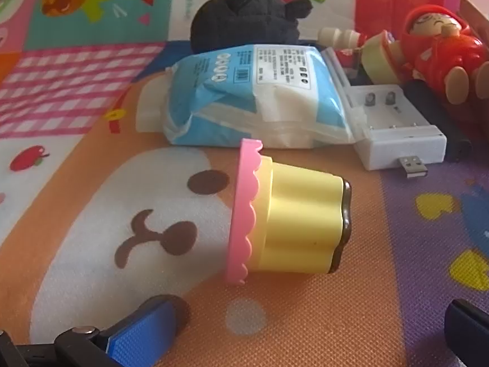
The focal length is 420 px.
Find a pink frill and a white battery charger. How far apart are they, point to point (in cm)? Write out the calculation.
Pink frill: at (242, 221), depth: about 13.5 cm
White battery charger: at (397, 131), depth: about 22.8 cm
Gap in the image plane: about 8.5 cm
Depth gap = 22.8 - 13.5 = 9.3 cm
Distance = sqrt(gap in the image plane^2 + depth gap^2) = sqrt(8.5^2 + 9.3^2) = 12.6 cm
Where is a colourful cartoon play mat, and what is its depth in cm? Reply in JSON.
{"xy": [336, 356], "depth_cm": 14.2}
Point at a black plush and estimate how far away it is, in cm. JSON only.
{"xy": [246, 18], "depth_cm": 28.6}
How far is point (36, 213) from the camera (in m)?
0.199
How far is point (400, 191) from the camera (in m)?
0.215
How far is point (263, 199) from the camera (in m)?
0.138
